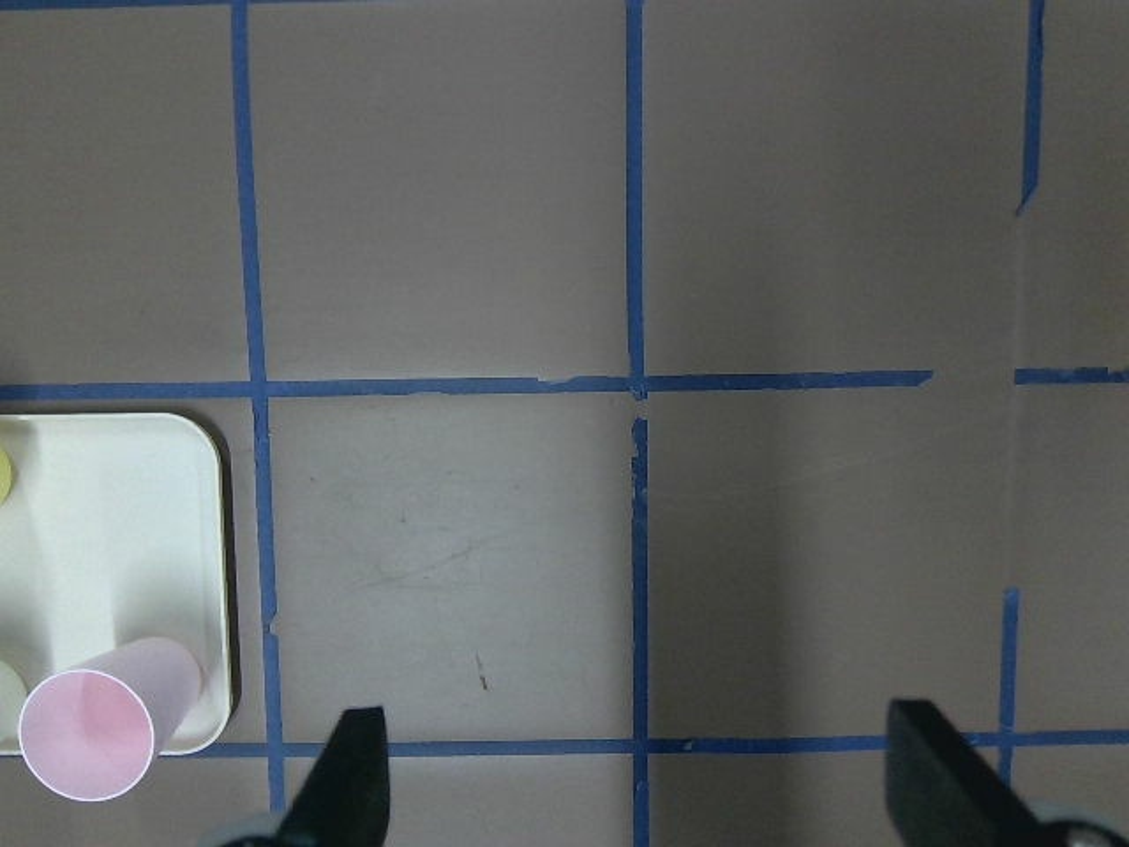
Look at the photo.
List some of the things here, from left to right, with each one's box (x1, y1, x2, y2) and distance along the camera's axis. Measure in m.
- white plastic tray: [0, 413, 233, 755], 0.525 m
- pink plastic cup: [18, 637, 203, 801], 0.469 m

